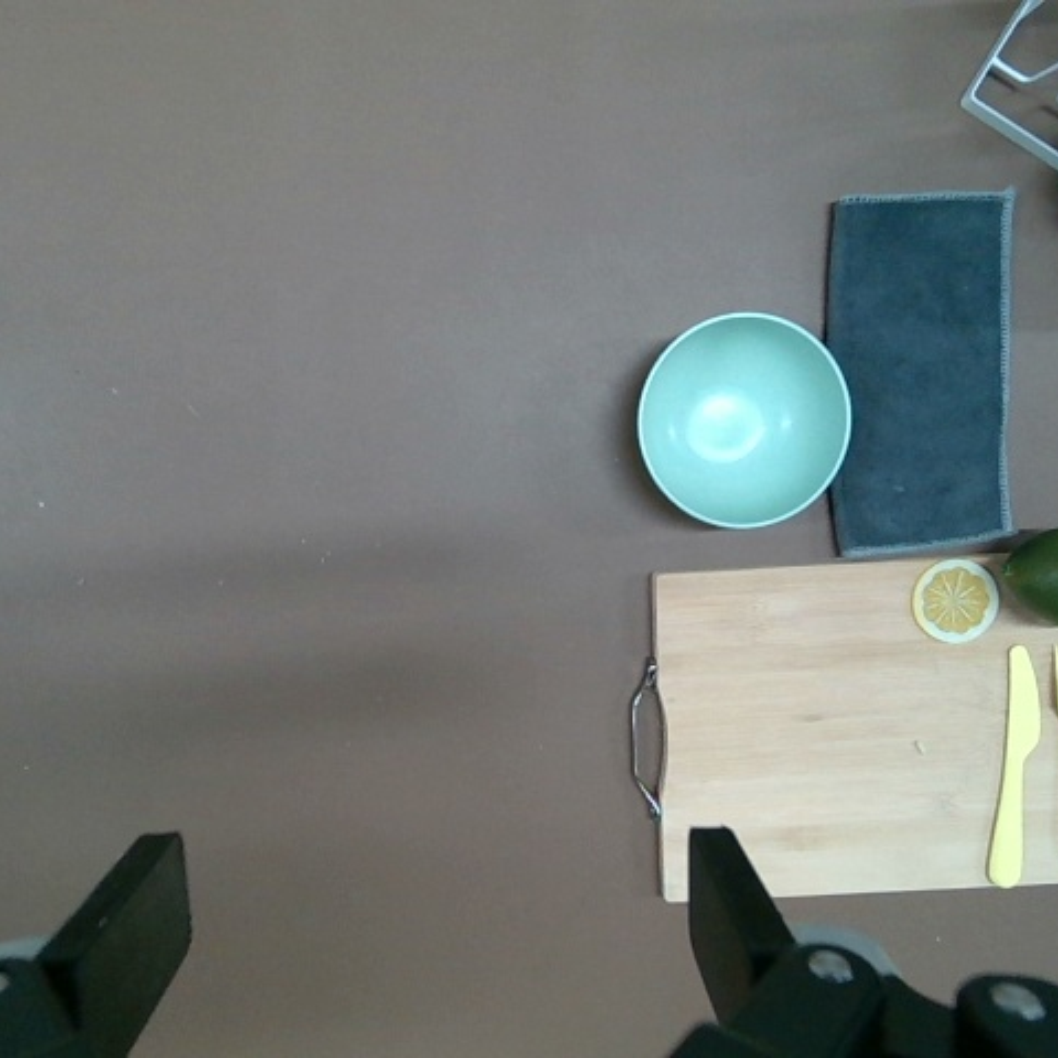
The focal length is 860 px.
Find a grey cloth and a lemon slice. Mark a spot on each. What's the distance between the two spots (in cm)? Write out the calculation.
Grey cloth: at (920, 263), depth ≈ 56.7 cm
Lemon slice: at (955, 594), depth ≈ 57.7 cm
Gap across the image ≈ 22.4 cm
Depth gap = 57.7 − 56.7 = 1.0 cm
Straight-line distance = √(gap across the image² + depth gap²) = √(22.4² + 1.0²) = 22.4 cm
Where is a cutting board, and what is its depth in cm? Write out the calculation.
Location: (836, 737)
Edges: (886, 562), (901, 888)
Apparent span = √((901 − 886)² + (888 − 562)²) = 326 px
True span ≈ 23.4 cm
Distance from the camera = focal length × true span / apparent span = 860 × 23.4 / 326 = 61.7 cm
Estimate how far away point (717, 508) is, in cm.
55.2
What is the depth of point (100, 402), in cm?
58.0
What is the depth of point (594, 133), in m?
0.562
